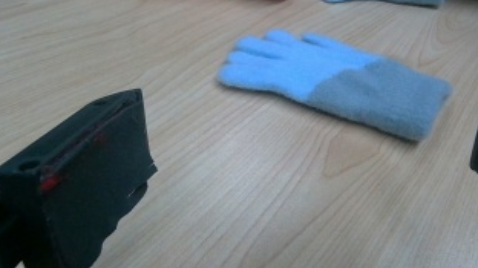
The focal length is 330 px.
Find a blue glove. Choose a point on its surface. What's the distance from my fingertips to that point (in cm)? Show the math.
Where the fingertips would meet: at (307, 114), depth: about 11.4 cm
Blue glove: at (347, 81), depth: about 19.5 cm
Ahead = object depth - fingertip depth = 19.5 - 11.4 = 8.1 cm
Right of the fingertips: about 3.0 cm
Down from the fingertips: about -1.4 cm
Total distance = sqrt(ahead^2 + right^2 + down^2) = sqrt(8.1^2 + 3.0^2 + (-1.4)^2) = 8.8 cm
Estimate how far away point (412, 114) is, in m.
0.174
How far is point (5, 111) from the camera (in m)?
0.176
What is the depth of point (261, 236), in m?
0.132
